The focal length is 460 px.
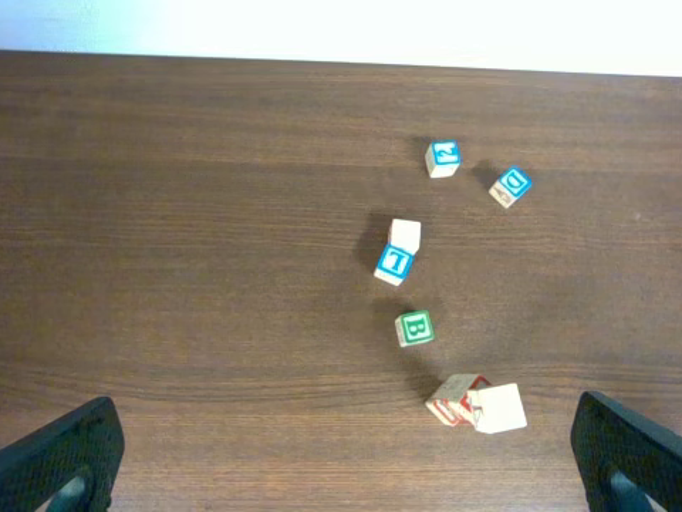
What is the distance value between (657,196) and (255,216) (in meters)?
0.496

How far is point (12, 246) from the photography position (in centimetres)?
50.3

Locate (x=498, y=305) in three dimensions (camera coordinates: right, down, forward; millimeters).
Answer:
(176, 55, 511)

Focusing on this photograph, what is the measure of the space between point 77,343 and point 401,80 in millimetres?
485

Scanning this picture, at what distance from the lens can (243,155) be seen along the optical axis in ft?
1.802

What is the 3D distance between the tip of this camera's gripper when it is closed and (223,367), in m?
0.409

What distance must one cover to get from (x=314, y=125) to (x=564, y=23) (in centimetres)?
31.7

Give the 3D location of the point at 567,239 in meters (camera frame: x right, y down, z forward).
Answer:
(0.269, -0.019, 0.540)

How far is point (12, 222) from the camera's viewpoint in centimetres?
51.1

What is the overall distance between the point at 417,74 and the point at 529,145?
6.71 inches

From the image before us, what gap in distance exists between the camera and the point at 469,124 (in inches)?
22.80

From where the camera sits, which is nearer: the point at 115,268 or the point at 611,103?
the point at 115,268

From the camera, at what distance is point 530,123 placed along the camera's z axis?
585 mm

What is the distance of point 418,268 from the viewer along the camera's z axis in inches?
20.46

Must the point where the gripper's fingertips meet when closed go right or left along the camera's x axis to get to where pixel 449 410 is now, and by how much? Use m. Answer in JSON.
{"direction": "right", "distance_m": 0.096}

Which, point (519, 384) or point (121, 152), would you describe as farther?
point (121, 152)

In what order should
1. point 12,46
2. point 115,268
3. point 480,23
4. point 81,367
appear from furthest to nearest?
point 12,46 → point 480,23 → point 115,268 → point 81,367

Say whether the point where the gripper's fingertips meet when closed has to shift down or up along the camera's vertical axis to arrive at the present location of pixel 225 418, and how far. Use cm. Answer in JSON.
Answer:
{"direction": "down", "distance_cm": 12.9}

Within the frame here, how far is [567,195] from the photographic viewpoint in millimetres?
557

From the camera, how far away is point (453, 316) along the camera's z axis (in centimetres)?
50.6

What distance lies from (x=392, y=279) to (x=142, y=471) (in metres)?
0.311

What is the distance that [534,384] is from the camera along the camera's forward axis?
48.8 centimetres

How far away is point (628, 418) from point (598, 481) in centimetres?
1.6

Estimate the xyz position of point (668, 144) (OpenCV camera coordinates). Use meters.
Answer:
(0.429, -0.146, 0.588)

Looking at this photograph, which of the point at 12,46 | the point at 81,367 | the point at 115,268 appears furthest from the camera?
the point at 12,46

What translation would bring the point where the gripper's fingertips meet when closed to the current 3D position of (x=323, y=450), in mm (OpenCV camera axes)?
(-19, 159, 363)

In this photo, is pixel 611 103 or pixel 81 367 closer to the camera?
pixel 81 367
